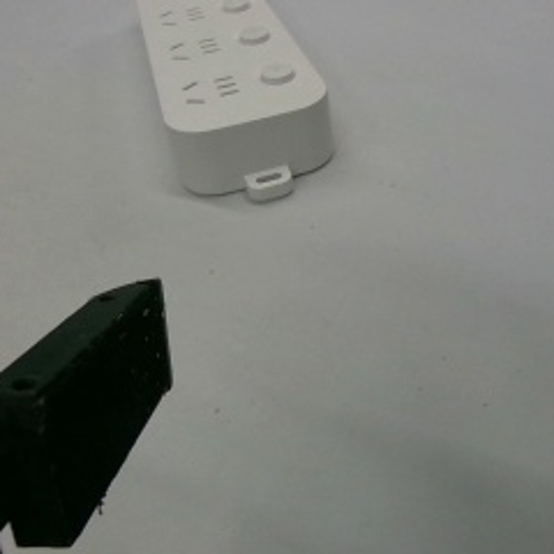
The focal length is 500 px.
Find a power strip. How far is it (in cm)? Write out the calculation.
Location: (236, 77)
Opposite edges: (161, 110), (316, 74)
Size in pixels = sqrt((316 - 161)**2 + (110 - 74)**2) = 159 px
Actual size ~ 6.6 cm
Depth = focal length * actual size / size in pixels = 500 * 6.6 / 159 = 20.8 cm
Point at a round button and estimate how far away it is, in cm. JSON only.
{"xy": [278, 72], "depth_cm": 21.5}
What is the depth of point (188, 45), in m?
0.240
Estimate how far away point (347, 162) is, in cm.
22.4
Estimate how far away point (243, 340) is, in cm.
16.3
